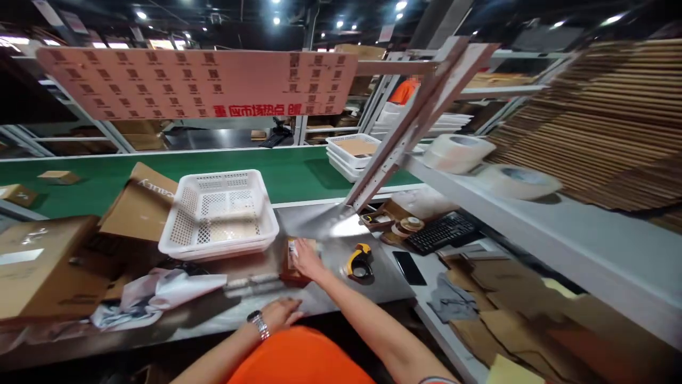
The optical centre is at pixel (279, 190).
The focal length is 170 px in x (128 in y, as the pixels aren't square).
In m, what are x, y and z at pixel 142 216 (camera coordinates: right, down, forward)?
(-0.407, 0.103, 0.498)

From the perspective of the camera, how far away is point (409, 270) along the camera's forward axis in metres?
0.78

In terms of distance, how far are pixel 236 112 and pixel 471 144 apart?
0.95m

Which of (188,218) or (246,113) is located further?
(188,218)

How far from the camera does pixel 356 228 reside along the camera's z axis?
96.6cm

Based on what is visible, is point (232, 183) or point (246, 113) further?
point (232, 183)

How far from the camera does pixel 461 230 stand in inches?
61.14

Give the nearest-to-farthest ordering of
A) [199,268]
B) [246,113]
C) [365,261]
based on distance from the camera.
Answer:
[246,113]
[199,268]
[365,261]

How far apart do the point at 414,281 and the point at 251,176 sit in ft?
3.20

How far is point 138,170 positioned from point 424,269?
53.08 inches

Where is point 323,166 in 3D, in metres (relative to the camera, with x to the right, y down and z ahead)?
(0.419, -0.293, 1.591)

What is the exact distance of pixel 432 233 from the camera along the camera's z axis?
5.039ft

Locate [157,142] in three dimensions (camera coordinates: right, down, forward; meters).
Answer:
(-1.283, -0.667, 1.767)

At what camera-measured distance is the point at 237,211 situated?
2.479ft

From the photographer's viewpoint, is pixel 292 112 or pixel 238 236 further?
pixel 238 236

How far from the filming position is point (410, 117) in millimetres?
726

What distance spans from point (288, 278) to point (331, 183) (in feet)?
3.20

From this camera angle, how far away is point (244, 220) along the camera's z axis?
0.71m

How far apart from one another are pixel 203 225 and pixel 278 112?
0.62 metres

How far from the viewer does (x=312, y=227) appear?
102.1 cm

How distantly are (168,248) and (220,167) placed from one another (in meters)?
0.96

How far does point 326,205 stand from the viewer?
113.7 cm

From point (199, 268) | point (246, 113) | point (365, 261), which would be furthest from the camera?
point (365, 261)
